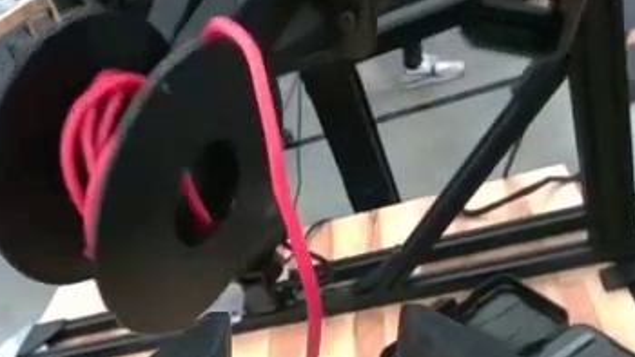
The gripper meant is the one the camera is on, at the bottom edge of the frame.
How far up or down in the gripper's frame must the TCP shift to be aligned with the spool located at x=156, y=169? It's 2.9 cm up in the gripper's frame.
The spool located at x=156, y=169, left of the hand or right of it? The spool located at x=156, y=169? left.
